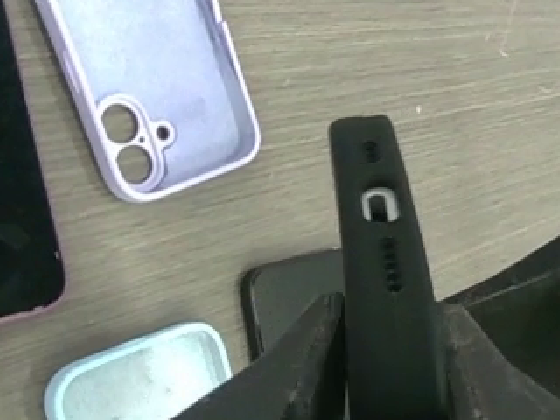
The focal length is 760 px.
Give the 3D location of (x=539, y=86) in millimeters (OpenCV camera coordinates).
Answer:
(182, -87, 509)

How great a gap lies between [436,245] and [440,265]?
12mm

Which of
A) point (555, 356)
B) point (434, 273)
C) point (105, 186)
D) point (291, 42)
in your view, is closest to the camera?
point (555, 356)

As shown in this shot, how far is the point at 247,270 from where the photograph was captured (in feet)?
1.18

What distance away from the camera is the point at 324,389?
11.1 cm

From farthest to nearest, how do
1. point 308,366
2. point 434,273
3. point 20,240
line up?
point 434,273 > point 20,240 > point 308,366

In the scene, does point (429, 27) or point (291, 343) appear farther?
point (429, 27)

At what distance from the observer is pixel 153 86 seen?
33.4 cm

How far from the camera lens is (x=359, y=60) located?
0.41 m

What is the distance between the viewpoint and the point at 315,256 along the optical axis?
1.231 feet

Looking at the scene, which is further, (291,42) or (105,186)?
(291,42)

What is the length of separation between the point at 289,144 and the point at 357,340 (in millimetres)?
273

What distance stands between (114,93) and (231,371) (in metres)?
0.13

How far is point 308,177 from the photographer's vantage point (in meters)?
0.38

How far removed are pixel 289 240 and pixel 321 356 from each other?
0.26m

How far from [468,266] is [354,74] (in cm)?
13.7

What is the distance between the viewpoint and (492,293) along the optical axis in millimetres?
171

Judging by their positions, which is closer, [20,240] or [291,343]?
[291,343]

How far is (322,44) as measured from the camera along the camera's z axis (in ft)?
1.30

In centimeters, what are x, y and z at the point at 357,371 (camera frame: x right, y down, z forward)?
(1.1, 2.3, 10.7)

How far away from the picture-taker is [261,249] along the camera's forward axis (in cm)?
36.3

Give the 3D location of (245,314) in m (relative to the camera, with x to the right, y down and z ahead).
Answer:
(-0.014, 0.048, 0.354)
